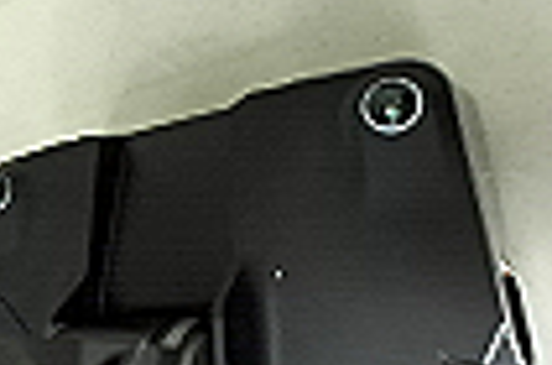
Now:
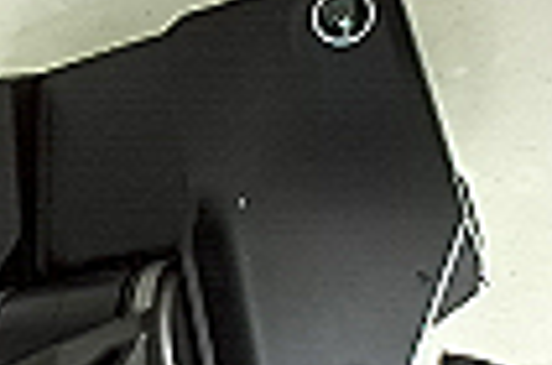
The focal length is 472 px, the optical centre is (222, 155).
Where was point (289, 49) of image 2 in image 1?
[338, 133]
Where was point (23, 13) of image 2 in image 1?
[127, 77]
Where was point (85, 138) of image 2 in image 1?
[154, 196]
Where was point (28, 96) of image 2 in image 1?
[111, 155]
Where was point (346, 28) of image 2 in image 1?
[393, 117]
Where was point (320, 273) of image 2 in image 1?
[346, 358]
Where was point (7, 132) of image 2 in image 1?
[89, 185]
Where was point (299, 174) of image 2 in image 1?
[336, 255]
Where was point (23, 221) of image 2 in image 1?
[90, 265]
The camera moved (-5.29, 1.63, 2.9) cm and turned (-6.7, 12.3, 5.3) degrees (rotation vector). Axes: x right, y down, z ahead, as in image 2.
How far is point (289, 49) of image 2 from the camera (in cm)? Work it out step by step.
Same point in image 1: (338, 133)
Lens distortion: small
With the camera's turn undone = (338, 133) rotated by (6.7, -12.3, -5.3) degrees = (230, 73)
Disparity in x = 230 - 289 = -59 px
Pixels from centre = 230 - 222 = 8 px
Depth = (focal length * move right - pixels from centre * move ahead) / disparity = (472 * (-5.29) - 8 * 2.9) / (-59) = (-2496.88 - 23.2) / (-59) = -2520.08 / (-59) = 42.7 cm
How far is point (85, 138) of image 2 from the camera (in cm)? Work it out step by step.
Same point in image 1: (154, 196)
Lens distortion: small
With the camera's turn undone = (154, 196) rotated by (6.7, -12.3, -5.3) degrees = (48, 153)
Disparity in x = 48 - 85 = -37 px
Pixels from centre = 48 - 222 = -174 px
Depth = (focal length * move right - pixels from centre * move ahead) / disparity = (472 * (-5.29) - (-174) * 2.9) / (-37) = (-2496.88 - (-504.6)) / (-37) = -1992.28 / (-37) = 53.8 cm
